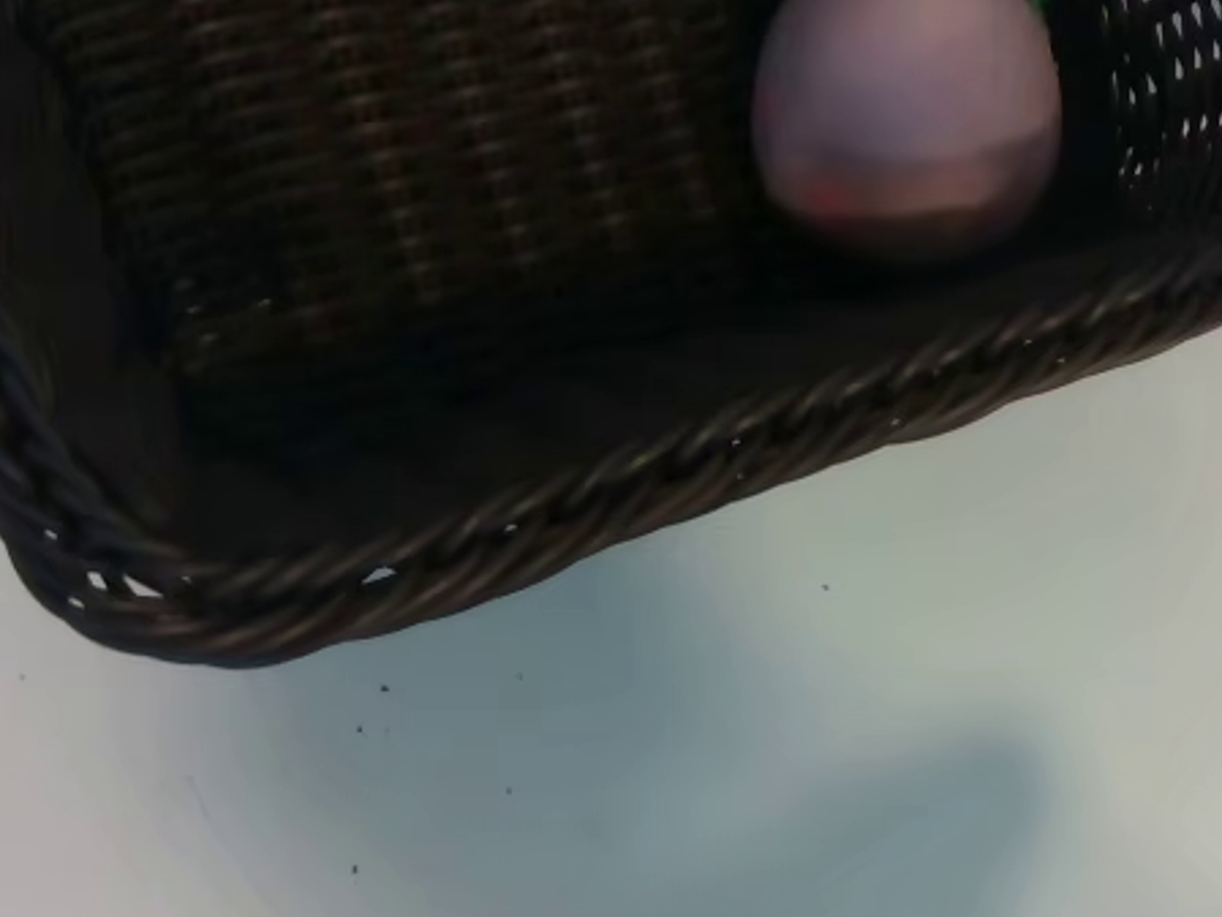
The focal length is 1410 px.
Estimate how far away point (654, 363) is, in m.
0.303
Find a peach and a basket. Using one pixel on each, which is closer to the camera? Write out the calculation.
Peach: at (907, 102), depth ≈ 30.1 cm
Basket: at (611, 482), depth ≈ 24.2 cm
Depths: 24.2 < 30.1
Closer: basket
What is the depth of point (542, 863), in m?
0.325
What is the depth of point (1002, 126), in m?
0.309
